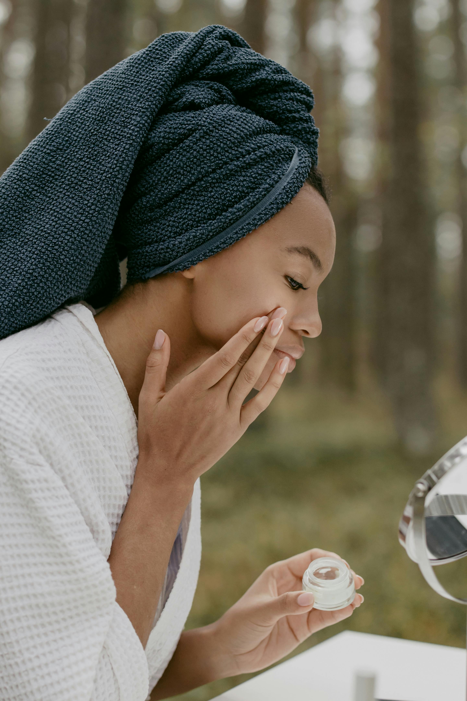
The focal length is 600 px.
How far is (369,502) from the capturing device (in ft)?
18.5

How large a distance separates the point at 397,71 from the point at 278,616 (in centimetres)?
710

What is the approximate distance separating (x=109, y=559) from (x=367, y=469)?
230 inches

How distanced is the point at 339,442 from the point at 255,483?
2.21 m

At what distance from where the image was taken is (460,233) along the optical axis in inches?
510

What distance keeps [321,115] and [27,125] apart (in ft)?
14.7

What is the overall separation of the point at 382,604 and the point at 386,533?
40.2 inches

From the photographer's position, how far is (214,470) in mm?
6535

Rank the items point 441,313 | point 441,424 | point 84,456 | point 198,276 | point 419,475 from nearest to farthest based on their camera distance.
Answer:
point 84,456 < point 198,276 < point 419,475 < point 441,424 < point 441,313

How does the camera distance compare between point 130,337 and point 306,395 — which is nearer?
point 130,337

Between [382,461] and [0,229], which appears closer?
[0,229]

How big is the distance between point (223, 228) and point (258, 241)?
0.08m

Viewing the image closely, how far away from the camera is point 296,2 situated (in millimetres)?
11766

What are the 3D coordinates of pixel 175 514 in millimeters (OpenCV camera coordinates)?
(-105, 298, 1092)

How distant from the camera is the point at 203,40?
126cm

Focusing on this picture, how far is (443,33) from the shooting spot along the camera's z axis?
11.9 metres

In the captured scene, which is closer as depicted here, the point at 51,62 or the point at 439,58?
the point at 51,62

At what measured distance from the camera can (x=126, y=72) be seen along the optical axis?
1.22 meters

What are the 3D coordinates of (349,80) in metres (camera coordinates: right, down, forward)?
(2.27, -5.27, 11.71)

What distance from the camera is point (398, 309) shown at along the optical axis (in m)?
6.91

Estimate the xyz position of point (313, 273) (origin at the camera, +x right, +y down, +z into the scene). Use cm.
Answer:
(17, -16, 125)

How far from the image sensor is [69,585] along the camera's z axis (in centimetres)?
91

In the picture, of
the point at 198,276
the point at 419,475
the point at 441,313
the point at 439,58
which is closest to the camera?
the point at 198,276
